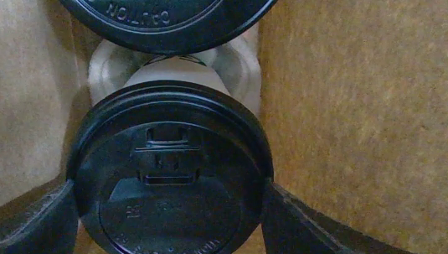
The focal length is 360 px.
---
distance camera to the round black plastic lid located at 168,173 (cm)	13.4
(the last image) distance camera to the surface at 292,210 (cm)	11.2
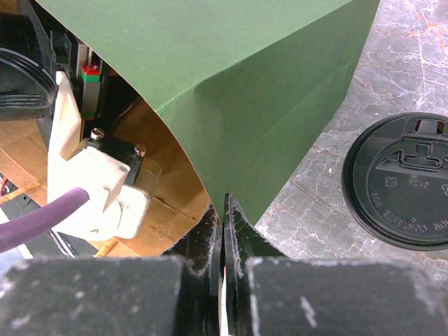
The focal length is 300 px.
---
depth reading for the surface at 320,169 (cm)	31.9
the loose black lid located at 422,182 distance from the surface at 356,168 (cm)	3.9
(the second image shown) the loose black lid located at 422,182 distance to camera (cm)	18.4
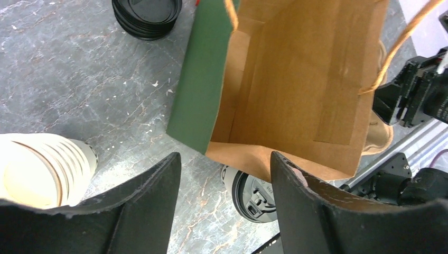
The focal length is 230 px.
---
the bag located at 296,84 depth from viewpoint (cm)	24.6
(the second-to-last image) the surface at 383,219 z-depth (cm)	18.6
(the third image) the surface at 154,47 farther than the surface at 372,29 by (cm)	19.1
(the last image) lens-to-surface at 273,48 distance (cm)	30.8
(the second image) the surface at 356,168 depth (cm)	19.6
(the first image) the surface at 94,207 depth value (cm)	13.3
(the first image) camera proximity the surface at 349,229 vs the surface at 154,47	surface at 349,229
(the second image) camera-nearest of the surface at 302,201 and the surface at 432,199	surface at 432,199
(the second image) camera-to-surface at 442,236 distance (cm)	17.4
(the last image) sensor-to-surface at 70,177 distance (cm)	18.3
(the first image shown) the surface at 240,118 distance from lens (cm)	13.9
